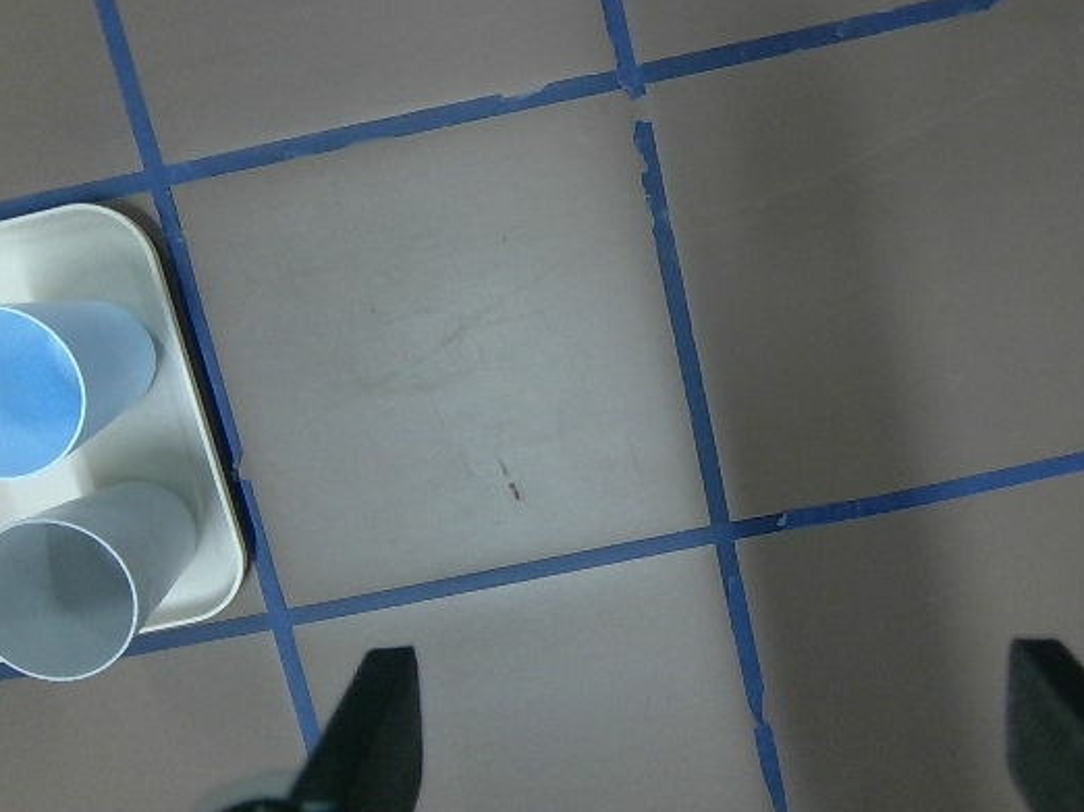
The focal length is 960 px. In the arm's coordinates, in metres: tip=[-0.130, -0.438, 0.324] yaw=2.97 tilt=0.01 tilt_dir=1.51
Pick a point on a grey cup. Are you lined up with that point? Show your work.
Grey cup: pixel (69, 584)
Spot straight below the gripper: (661, 350)
Offset right in the picture ≈ -0.294 m
Offset up in the picture ≈ -0.106 m
Picture right, in the arm's axes = (cos(yaw), sin(yaw)) = (cos(2.97), sin(2.97)) = (-0.985, 0.171)
Picture up, in the arm's axes = (-sin(yaw), cos(yaw)) = (-0.171, -0.985)
Move = offset right × picture right + offset up × picture up = -0.294 × (-0.985, 0.171) + (-0.106) × (-0.171, -0.985) = (0.308, 0.054) m
Goal = tip + move = (-0.130, -0.438) + (0.308, 0.054) = (0.178, -0.384) m
Distance to move = √(0.308² + 0.054²) = 0.313 m
Lined up (within 0.02 m)? 0.313 ≥ 0.02, so no
